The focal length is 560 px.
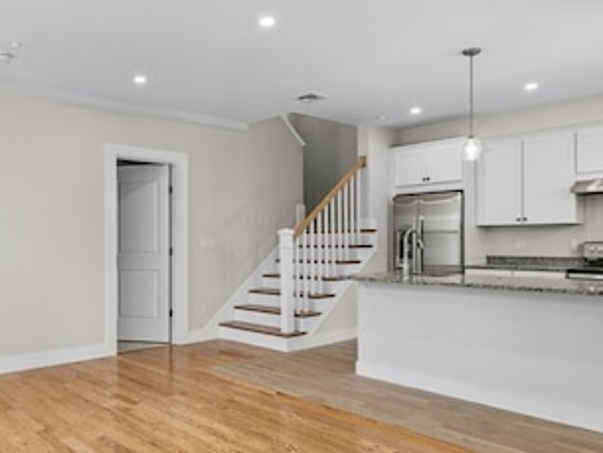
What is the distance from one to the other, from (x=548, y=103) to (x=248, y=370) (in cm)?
421

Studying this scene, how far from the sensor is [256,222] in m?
7.07

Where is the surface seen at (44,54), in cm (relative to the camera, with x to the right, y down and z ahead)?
(-197, -131, 414)

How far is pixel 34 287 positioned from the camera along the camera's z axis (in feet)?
16.2

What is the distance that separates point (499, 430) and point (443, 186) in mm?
3832

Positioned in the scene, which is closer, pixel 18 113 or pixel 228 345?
pixel 18 113

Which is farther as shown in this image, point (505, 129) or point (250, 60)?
point (505, 129)

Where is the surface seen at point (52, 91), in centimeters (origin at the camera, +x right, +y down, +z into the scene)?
(-233, -125, 504)

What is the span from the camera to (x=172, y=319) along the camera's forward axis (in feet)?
20.2

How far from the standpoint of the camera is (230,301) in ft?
22.1

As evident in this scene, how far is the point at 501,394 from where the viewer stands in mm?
3982

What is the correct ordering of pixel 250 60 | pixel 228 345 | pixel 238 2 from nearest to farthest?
pixel 238 2 → pixel 250 60 → pixel 228 345

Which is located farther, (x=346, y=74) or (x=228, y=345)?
(x=228, y=345)

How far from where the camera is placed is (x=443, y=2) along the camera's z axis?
3.62 m

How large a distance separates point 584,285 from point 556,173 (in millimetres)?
2755

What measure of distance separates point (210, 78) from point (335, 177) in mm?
4428

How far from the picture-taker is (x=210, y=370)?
16.2 ft

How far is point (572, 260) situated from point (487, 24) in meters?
3.22

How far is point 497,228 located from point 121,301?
443 cm

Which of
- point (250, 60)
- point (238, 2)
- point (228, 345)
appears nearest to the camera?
point (238, 2)

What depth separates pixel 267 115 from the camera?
6.51 meters

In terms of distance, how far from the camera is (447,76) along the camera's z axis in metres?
5.21

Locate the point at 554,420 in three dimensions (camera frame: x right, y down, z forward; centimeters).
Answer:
(158, 124, 373)
